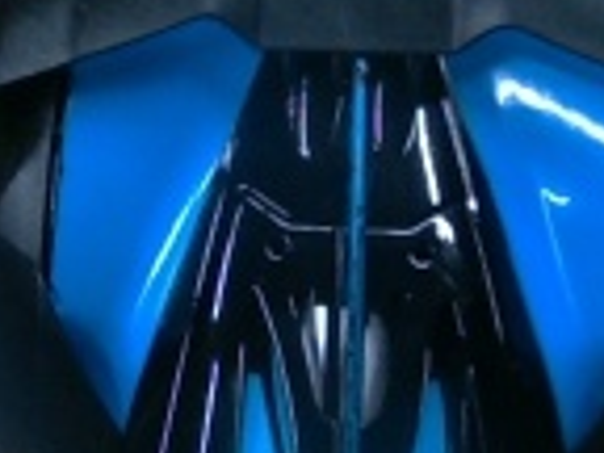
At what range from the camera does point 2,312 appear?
7.8 cm

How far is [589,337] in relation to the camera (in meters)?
0.076

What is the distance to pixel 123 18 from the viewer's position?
7.3 cm

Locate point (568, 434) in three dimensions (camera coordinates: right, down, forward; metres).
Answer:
(0.021, 0.017, 0.076)

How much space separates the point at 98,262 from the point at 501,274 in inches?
1.30

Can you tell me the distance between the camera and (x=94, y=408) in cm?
7.6

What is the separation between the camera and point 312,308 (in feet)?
0.251

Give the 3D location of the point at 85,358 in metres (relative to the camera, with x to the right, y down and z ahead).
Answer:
(-0.018, 0.011, 0.075)

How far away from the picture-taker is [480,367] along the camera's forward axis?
0.077 meters

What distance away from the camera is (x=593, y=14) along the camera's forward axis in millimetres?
73

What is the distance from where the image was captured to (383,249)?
0.249ft

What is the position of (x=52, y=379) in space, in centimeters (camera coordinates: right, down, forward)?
(-2.1, 1.3, 7.5)

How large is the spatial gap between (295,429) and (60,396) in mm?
20

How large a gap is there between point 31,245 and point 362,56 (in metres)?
0.032

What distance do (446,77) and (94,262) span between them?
0.107 ft

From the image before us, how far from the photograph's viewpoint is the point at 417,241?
2.99 inches

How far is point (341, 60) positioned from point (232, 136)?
1.1 centimetres
